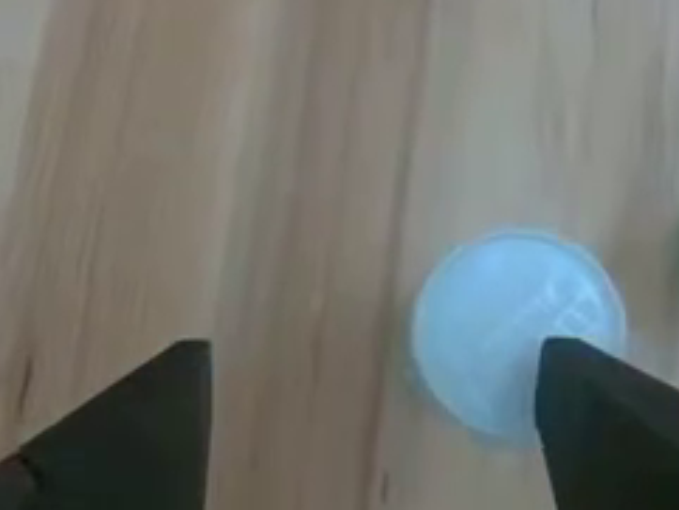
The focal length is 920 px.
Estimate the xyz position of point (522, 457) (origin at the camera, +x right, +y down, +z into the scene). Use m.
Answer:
(0.034, 0.037, 0.173)

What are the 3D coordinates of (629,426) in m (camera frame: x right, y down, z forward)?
(0.026, 0.015, 0.084)

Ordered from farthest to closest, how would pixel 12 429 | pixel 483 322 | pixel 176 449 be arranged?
pixel 12 429
pixel 483 322
pixel 176 449

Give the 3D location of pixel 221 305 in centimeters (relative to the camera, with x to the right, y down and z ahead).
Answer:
(-2.3, 1.0, 17.6)

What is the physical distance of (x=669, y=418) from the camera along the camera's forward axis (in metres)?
0.084

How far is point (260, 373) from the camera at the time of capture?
0.174 metres

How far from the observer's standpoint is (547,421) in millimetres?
106

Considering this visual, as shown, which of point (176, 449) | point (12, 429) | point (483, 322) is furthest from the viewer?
point (12, 429)

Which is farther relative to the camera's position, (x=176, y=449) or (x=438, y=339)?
(x=438, y=339)

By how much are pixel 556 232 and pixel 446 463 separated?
0.160 feet

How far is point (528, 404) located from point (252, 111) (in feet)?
0.289

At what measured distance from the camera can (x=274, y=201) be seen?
178 mm

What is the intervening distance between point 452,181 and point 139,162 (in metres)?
0.062

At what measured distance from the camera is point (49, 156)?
17.9cm

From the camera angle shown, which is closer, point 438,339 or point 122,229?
point 438,339

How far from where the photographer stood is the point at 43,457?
73 millimetres

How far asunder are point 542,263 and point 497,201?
5.9 centimetres

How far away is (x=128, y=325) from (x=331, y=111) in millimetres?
58

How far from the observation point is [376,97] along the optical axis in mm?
181

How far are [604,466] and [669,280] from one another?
3.81 inches

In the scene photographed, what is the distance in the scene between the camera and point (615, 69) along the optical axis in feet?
0.599

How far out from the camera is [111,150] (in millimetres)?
179

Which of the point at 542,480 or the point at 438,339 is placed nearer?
the point at 438,339
